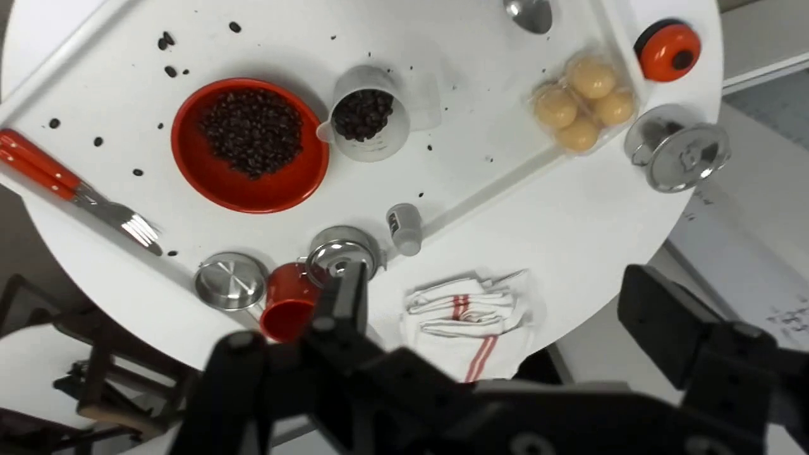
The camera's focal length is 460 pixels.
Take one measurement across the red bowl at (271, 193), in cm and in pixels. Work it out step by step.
Physical span ≈ 15.9 cm
Edges: (179, 111), (321, 182)
Apparent span = √((321 - 179)² + (182 - 111)²) = 159 px
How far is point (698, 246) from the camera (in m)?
1.119
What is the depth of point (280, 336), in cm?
65.5
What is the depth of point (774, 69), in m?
1.098
